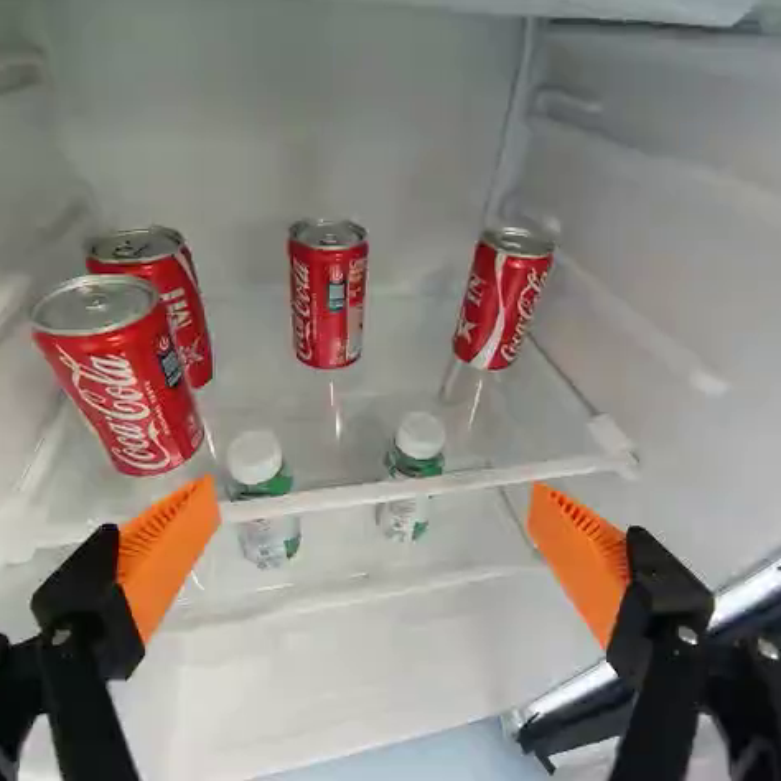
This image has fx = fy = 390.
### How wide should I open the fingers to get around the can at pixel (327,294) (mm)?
approx. 54 millimetres

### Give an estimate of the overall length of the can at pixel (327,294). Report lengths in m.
approx. 0.109 metres

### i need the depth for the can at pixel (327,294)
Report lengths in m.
approx. 0.272 metres

